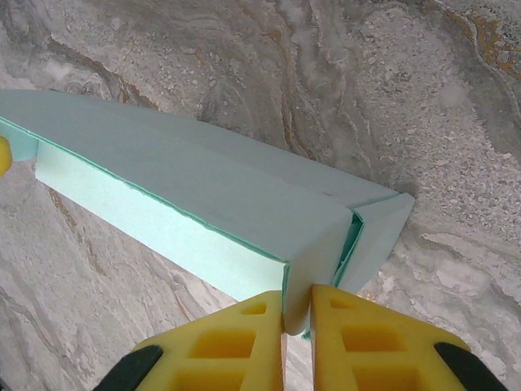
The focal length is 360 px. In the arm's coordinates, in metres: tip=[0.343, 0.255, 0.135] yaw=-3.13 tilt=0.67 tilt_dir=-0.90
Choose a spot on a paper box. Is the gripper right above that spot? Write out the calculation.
Paper box: pixel (254, 218)
Spot straight below the gripper: (298, 305)
Offset right in the picture ~ -0.009 m
Offset up in the picture ~ 0.023 m
Picture right, in the arm's axes = (cos(yaw), sin(yaw)) = (cos(-3.13), sin(-3.13)) = (-1.000, -0.012)
Picture up, in the arm's axes = (-sin(yaw), cos(yaw)) = (0.012, -1.000)
Move = offset right * picture right + offset up * picture up = -0.009 * (-1.000, -0.012) + 0.023 * (0.012, -1.000) = (0.009, -0.023) m
Goal = tip + move = (0.343, 0.255) + (0.009, -0.023) = (0.352, 0.232) m
Distance to move = sqrt(0.009**2 + (-0.023)**2) = 0.025 m
Lined up (within 0.02 m)? 0.025 >= 0.02, so no
